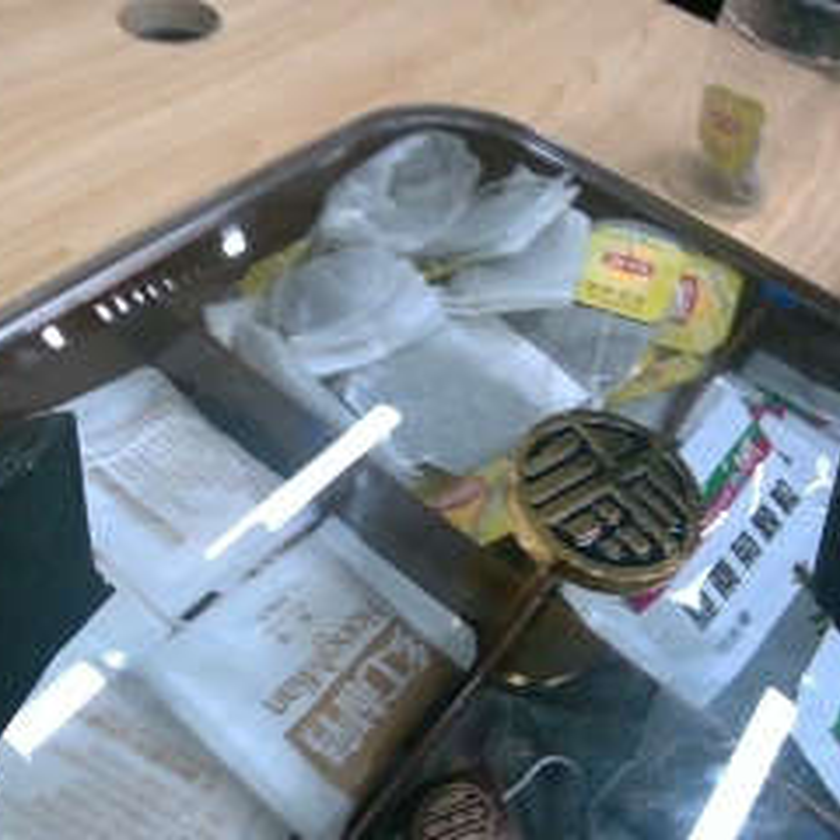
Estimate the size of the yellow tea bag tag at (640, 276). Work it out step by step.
Actual span ≈ 2.5 cm
Opposite edges: (587, 261), (674, 286)
Span in pixels = √((674 − 587)² + (286 − 261)²) = 91 px
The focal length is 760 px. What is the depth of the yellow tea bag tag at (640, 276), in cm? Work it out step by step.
Depth = focal length × actual span ÷ span in pixels = 760 × 2.5 ÷ 91 = 20.9 cm
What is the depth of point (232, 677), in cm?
15.0
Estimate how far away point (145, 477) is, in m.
0.186
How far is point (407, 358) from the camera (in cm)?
19.1
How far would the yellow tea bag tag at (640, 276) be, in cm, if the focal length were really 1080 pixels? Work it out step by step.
Depth = focal length × actual span ÷ span in pixels = 1080 × 2.5 ÷ 91 = 29.7 cm
